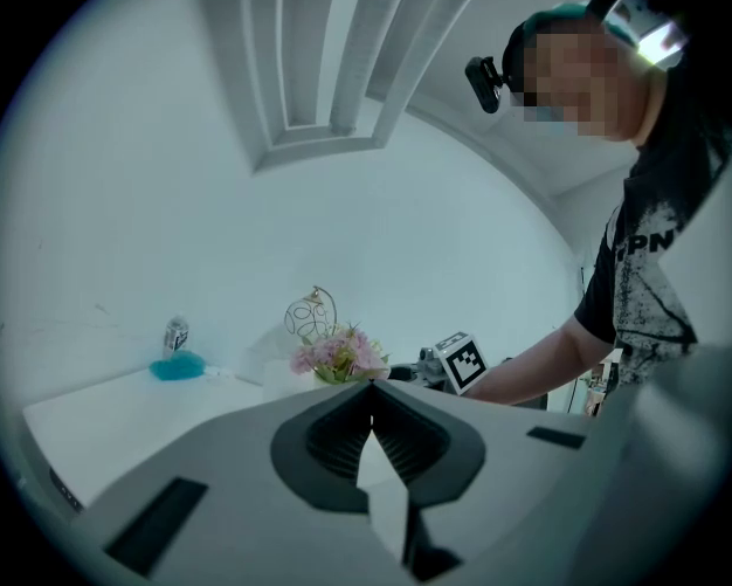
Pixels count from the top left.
<question>Tell me how far into the scene point (398,267) sits, measured from the camera.</question>
<answer>About 73.8 centimeters.</answer>
<question>Determine whether the flowers at (337,354) is positioned farther from the camera than point (502,285). Yes or no?</question>
<answer>no</answer>
<question>what is distance of point (510,267) to the camera</question>
<answer>The depth is 95.0 centimeters.</answer>
<question>How far is point (219,233) from me, looking through this camera?</question>
<answer>Looks like 56.6 centimeters.</answer>
